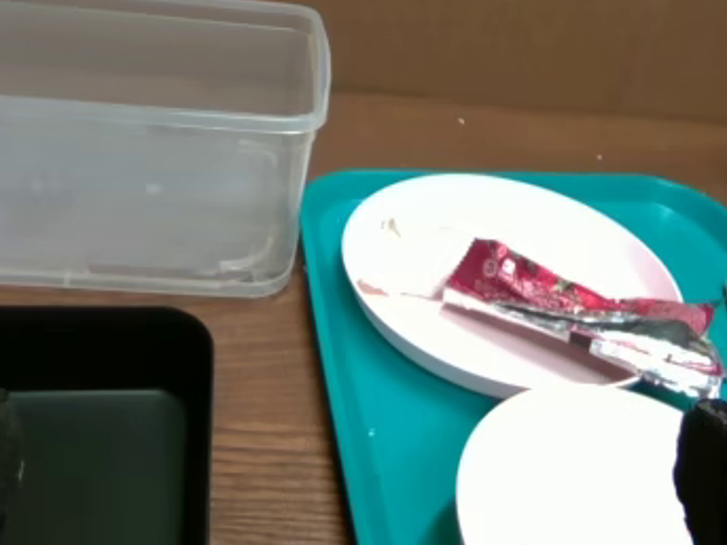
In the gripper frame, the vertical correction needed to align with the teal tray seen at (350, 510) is 0.145 metres down.
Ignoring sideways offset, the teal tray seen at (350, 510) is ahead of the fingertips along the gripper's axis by 0.101 metres.
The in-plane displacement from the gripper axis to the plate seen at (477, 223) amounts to 0.079 metres right and 0.142 metres down.
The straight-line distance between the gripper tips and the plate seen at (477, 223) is 0.347 metres.
